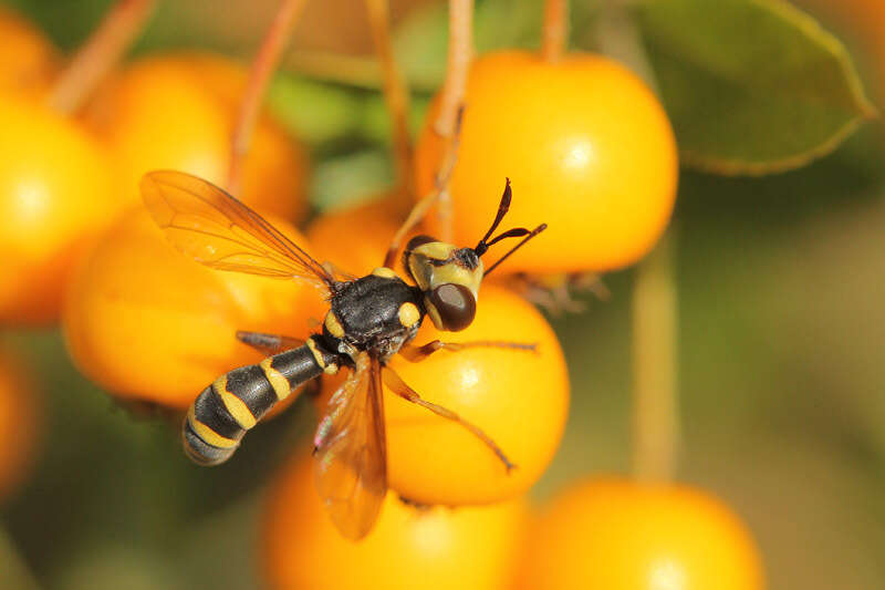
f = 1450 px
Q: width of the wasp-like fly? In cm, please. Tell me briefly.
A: Somewhere near 1.4 cm.
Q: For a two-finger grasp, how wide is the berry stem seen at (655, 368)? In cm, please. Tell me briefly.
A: Just about 0.2 cm.
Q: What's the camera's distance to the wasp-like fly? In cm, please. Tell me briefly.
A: 5.3 cm.
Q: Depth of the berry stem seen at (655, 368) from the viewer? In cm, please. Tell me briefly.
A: 6.1 cm.
